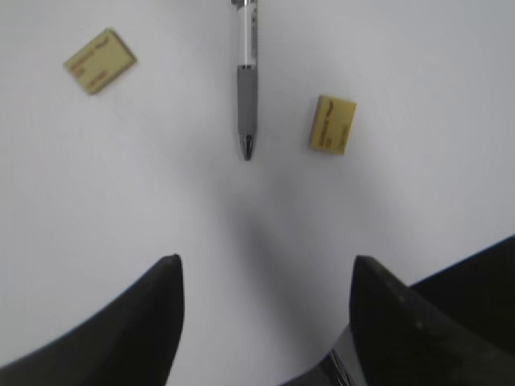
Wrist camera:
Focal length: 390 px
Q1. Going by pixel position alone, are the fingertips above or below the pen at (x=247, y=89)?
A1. below

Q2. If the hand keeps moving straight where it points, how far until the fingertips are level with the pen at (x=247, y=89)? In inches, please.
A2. around 5.4 inches

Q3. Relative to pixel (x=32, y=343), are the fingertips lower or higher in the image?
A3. higher

